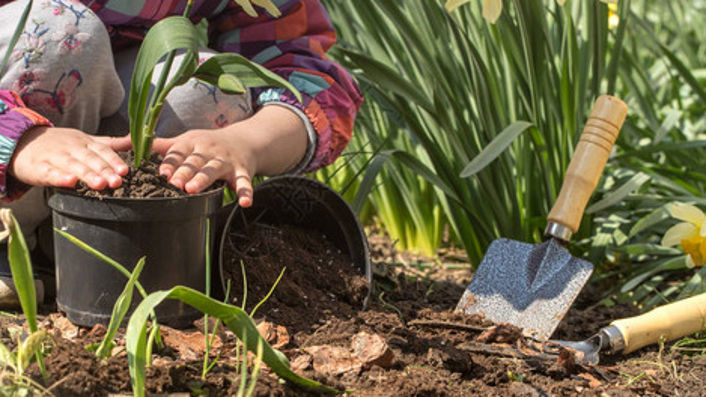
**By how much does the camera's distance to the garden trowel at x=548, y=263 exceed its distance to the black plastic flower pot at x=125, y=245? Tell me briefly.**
Something like 0.25 m.

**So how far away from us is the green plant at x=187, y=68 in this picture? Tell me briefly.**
1.23 m or so.

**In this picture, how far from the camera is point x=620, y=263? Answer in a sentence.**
It's roughly 1.72 m from the lens.

